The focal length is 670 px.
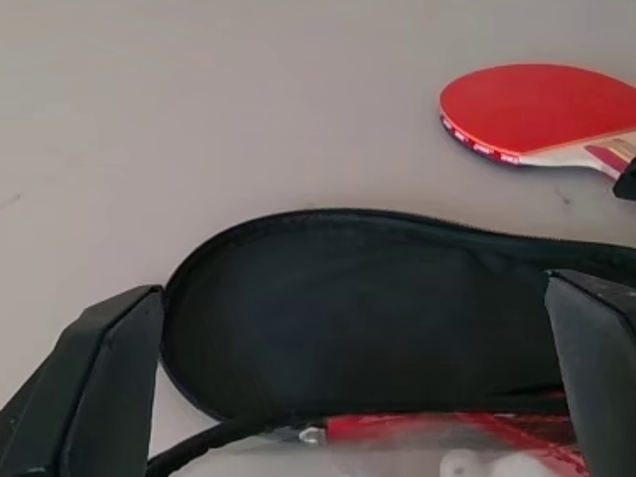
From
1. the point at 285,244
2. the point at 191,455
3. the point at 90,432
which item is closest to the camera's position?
the point at 90,432

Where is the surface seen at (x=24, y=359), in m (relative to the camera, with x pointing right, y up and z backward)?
(-0.159, -0.065, -0.353)

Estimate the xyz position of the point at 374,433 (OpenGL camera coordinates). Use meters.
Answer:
(0.026, -0.089, -0.299)

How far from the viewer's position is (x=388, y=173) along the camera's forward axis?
499 mm

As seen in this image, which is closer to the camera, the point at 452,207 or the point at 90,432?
the point at 90,432

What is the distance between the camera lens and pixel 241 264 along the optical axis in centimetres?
40.0

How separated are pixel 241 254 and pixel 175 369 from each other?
0.098m

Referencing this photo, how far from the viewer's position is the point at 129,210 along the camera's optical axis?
1.548 feet

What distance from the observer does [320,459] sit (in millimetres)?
292

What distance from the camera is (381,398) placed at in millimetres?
310

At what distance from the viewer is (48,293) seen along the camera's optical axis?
1.310 ft

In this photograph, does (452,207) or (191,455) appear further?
(452,207)

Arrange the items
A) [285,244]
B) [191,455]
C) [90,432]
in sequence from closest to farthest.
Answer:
[90,432] → [191,455] → [285,244]

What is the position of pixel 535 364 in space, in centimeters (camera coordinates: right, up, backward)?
(10.5, -6.1, -32.0)

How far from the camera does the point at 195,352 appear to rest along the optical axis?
341 mm

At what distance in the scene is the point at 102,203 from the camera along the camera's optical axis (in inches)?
18.98

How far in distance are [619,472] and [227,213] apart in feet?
1.288

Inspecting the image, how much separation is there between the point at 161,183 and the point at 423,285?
0.228 meters

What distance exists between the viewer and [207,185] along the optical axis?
497 millimetres

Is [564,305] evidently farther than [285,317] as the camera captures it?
No

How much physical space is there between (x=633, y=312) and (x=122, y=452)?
76 millimetres

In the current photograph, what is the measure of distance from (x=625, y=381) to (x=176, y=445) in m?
0.241

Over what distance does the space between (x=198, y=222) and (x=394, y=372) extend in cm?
19.4
